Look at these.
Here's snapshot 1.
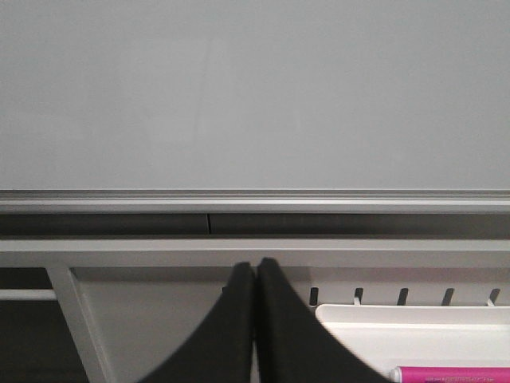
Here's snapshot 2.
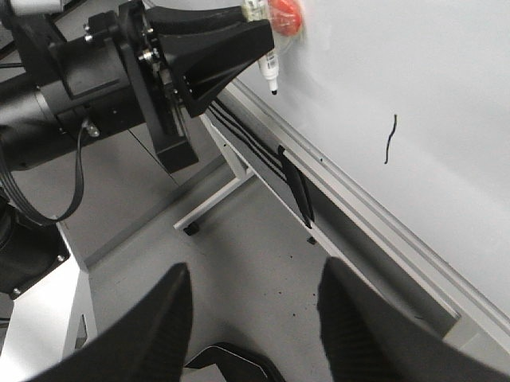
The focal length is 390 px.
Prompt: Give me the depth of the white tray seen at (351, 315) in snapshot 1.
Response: 0.363 m

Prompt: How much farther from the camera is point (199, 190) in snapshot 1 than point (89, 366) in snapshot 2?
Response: 0.229 m

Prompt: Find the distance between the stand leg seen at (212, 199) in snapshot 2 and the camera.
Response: 1.377 m

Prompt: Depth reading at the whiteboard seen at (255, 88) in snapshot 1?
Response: 0.260 m

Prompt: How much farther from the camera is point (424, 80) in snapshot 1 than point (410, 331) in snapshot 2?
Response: 0.181 m

